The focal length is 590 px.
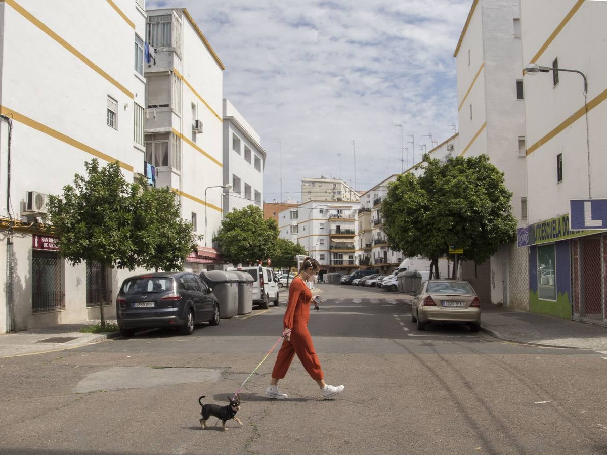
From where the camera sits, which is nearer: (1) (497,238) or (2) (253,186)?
(1) (497,238)

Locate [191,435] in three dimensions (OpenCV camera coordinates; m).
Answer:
(-1.09, 2.03, 5.77)

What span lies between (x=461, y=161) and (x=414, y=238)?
4.01 m

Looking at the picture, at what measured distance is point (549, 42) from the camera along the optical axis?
1943 cm

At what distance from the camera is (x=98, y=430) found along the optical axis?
5.88 meters

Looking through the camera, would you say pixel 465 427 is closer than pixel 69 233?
Yes

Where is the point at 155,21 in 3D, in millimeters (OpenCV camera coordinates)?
(-8084, -11260, 32166)

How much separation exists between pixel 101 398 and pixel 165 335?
822 centimetres

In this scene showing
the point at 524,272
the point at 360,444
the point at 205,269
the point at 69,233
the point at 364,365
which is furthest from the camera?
the point at 205,269

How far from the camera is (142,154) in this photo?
26.4 metres

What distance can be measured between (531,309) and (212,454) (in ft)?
63.6

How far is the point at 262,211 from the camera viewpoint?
141 feet

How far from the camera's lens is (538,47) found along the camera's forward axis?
813 inches

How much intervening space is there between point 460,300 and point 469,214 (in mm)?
8853

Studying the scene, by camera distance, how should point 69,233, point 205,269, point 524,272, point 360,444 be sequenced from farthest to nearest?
point 205,269 → point 524,272 → point 69,233 → point 360,444

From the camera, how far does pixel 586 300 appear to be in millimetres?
17121

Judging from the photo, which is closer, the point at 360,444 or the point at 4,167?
the point at 360,444

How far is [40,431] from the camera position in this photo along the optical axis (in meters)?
5.88

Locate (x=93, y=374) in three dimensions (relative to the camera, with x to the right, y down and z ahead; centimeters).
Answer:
(-329, 230, 922)

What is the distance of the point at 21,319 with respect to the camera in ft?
53.0

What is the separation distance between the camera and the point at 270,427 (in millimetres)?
6031

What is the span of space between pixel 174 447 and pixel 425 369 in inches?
204

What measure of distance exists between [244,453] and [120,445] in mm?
1178
